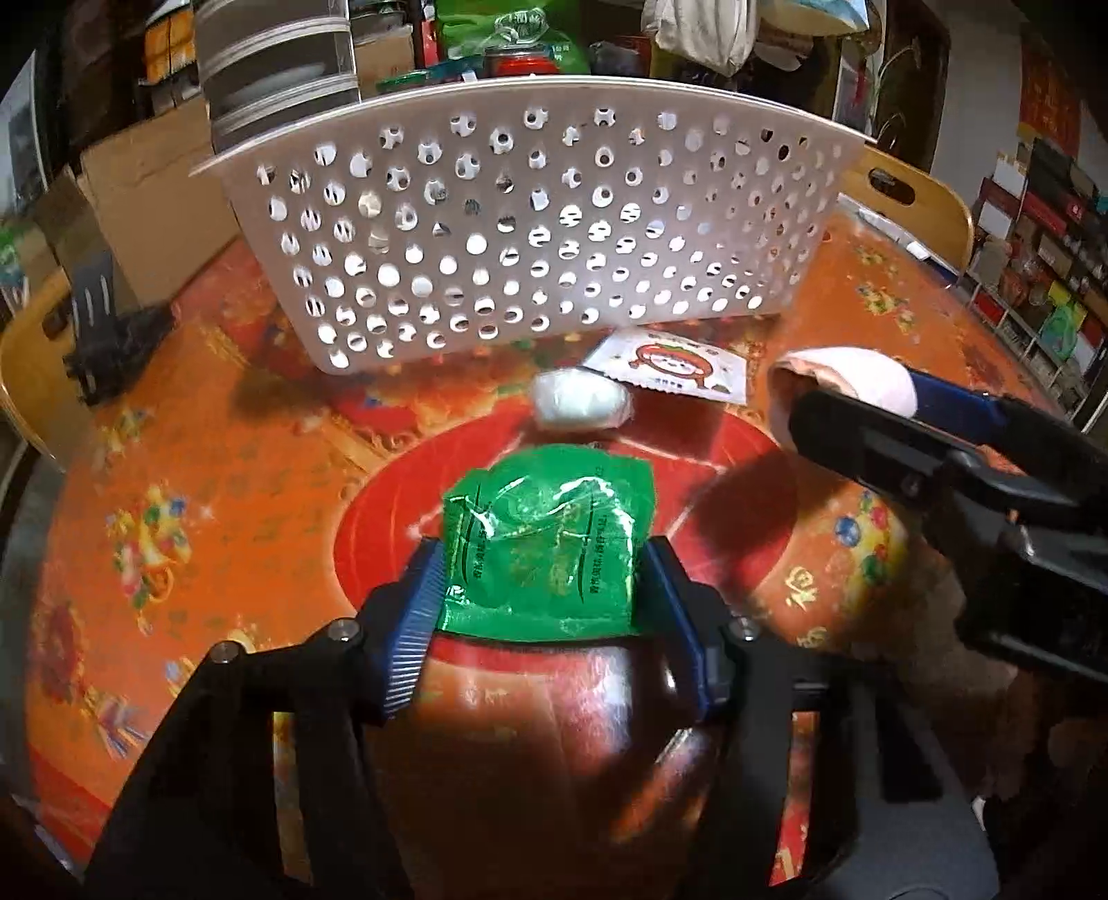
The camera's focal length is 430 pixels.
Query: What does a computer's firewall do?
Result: Filters network traffic to block unwanted connections.
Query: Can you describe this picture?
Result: Black gripper jaws surround a shiny packet on a colourful orange-red table, with a holed plastic basket and other small items beyond it.
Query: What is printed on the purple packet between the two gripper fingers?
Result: The packet is green; it has dark writing and curved lines.
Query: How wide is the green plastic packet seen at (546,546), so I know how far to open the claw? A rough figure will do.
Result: 6 centimetres
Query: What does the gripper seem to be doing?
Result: Picking up a small packet.
